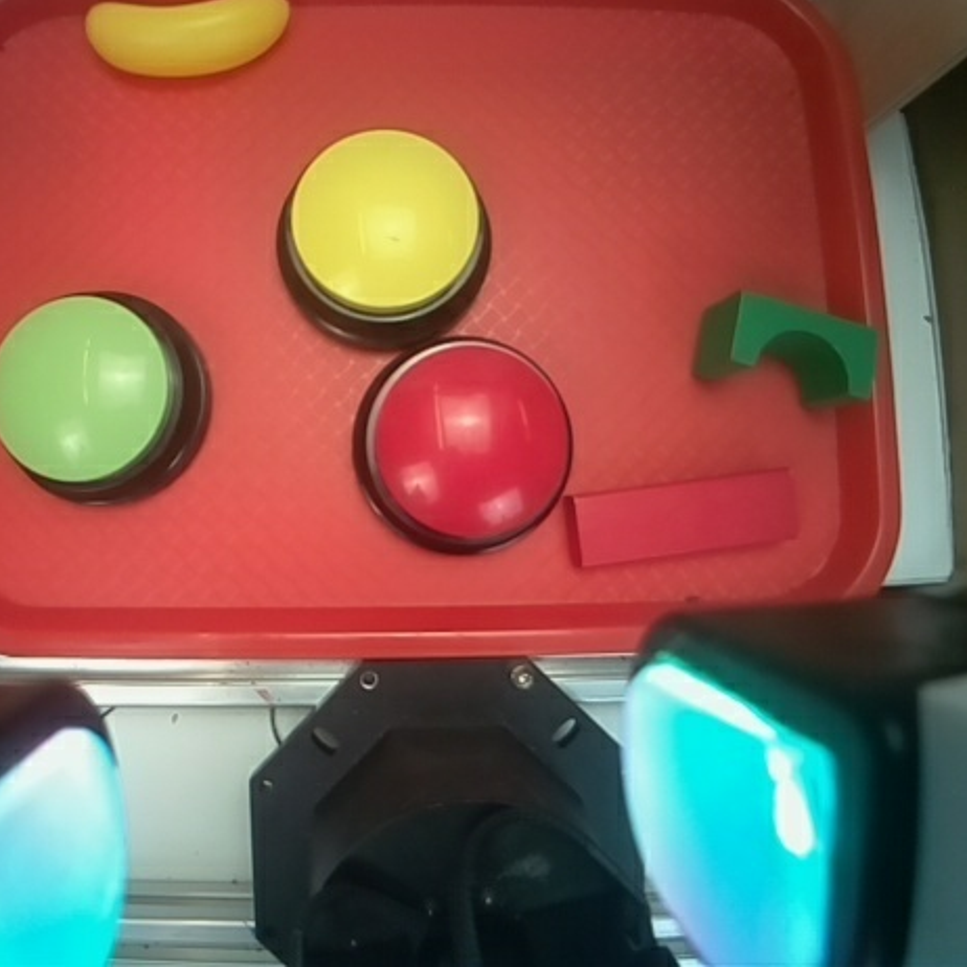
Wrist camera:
- the green button grip opening (inches): 3
- the green button camera range (inches): 10
- depth to the tray (inches): 11
